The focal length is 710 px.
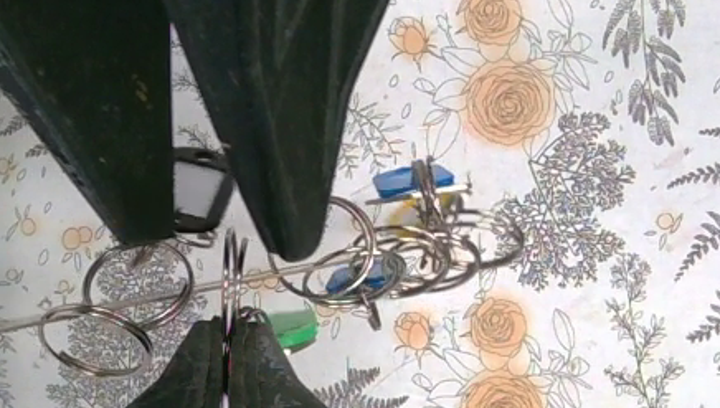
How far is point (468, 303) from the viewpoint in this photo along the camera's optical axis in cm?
35.0

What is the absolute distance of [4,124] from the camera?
0.343 meters

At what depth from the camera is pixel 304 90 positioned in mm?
106

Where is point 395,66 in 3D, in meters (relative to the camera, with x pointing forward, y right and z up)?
(0.350, 0.015, 0.065)

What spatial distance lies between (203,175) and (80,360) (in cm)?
11.5

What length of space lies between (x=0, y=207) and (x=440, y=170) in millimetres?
222

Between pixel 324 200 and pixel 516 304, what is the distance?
24.6 centimetres

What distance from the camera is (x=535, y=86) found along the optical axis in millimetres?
353

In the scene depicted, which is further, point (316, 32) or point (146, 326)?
point (146, 326)

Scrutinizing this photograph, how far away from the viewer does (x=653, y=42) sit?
13.96 inches

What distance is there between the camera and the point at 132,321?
0.344 meters

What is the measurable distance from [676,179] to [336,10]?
288mm

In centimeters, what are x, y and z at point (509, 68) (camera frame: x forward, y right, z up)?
(35.2, 6.8, 6.3)

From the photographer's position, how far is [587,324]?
352 millimetres

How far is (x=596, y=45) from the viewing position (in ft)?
1.161

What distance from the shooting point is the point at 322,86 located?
11.1 centimetres

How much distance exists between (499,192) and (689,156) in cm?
8.7

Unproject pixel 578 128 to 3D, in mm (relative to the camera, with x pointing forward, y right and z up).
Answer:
(353, 100, 35)

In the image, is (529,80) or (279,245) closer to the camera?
(279,245)

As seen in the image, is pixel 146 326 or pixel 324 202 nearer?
pixel 324 202

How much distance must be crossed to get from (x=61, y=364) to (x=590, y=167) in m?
0.276
